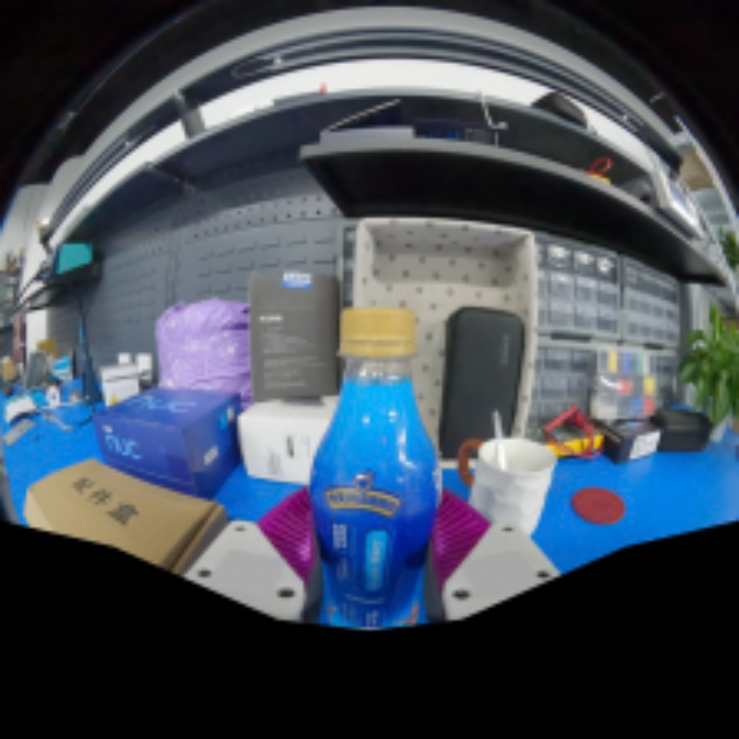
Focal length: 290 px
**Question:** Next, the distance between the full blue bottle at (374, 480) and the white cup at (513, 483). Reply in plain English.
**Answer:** Going straight from the full blue bottle at (374, 480) to the white cup at (513, 483) covers 18.5 centimetres.

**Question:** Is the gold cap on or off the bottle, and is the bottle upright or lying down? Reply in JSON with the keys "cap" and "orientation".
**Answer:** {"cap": "on", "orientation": "upright"}

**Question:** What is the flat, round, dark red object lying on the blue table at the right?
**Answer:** It looks like a coaster.

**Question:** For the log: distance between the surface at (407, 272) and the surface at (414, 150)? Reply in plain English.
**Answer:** The Euclidean distance from the surface at (407, 272) to the surface at (414, 150) measures 19.3 centimetres.

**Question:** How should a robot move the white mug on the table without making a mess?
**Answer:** Grip it gently and keep it level, since it may hold liquid and the stick standing in it could tip out.

